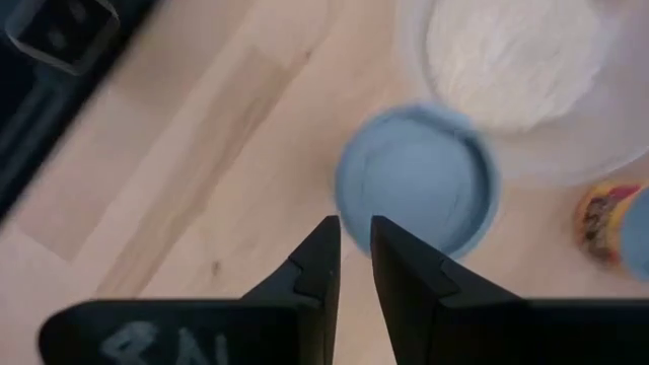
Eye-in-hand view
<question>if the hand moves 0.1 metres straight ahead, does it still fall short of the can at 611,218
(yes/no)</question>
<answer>No</answer>
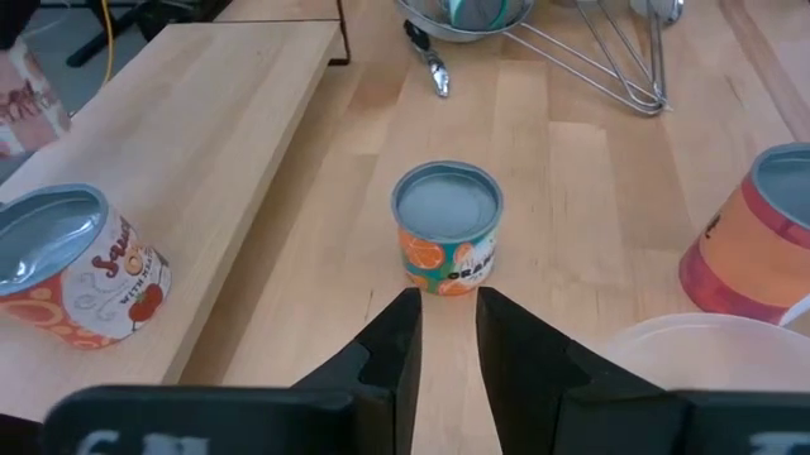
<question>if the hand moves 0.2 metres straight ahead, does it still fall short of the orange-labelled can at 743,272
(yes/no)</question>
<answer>No</answer>
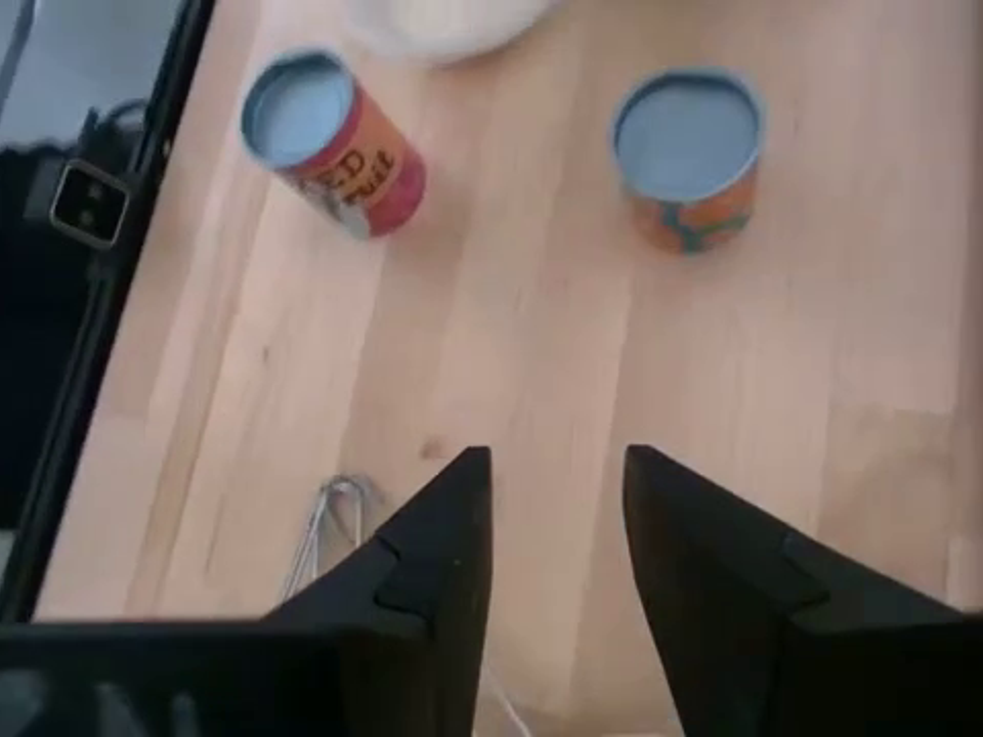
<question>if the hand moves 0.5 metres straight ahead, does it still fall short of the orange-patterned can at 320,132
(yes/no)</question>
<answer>No</answer>
